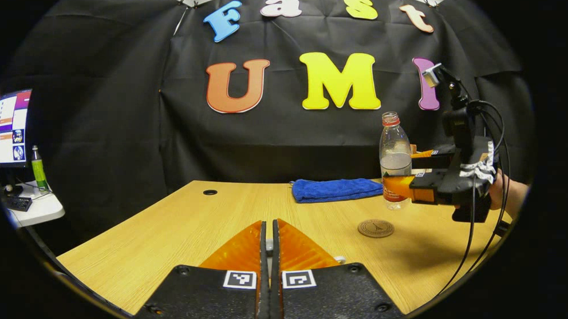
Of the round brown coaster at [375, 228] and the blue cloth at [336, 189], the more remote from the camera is the blue cloth.
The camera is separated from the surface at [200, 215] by 0.422 m.
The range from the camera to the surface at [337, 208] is 0.488 m.
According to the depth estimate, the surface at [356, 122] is 0.695 m from the camera.
